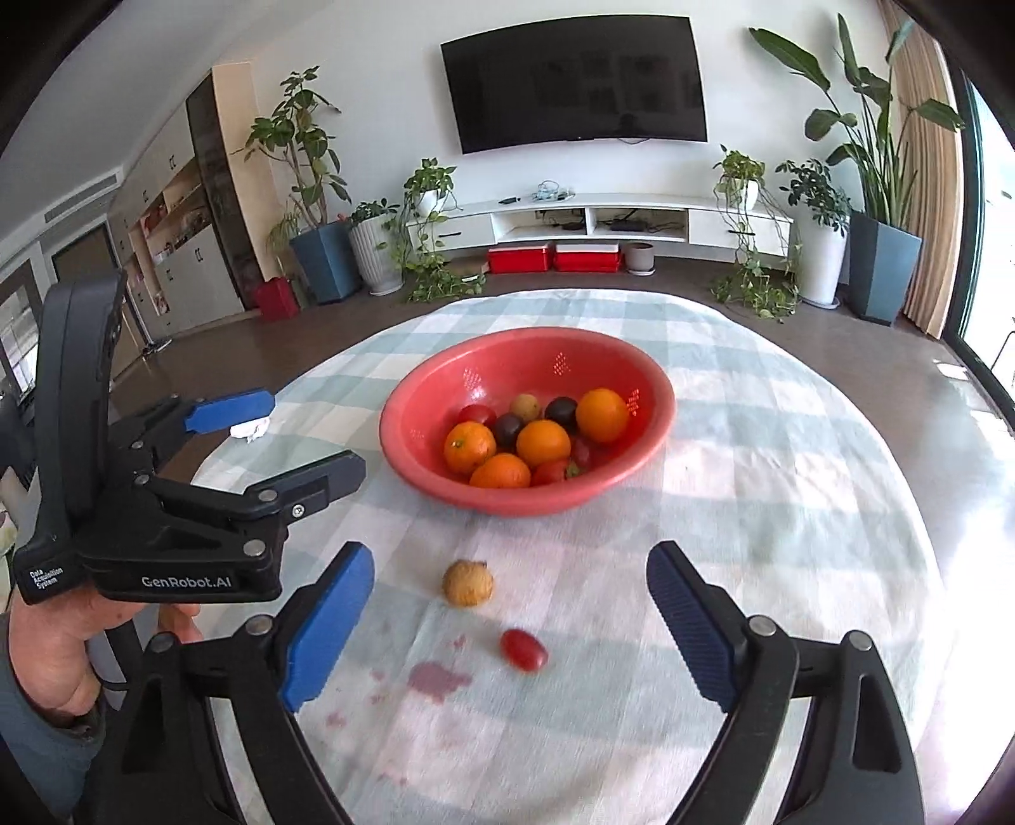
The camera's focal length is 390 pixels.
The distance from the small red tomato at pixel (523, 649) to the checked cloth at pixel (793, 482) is 21.7 centimetres.
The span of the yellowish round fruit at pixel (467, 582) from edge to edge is 2.8 centimetres.
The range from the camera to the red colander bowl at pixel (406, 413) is 26.7 centimetres.
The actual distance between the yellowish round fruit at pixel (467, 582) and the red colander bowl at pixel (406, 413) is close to 12.9 centimetres.
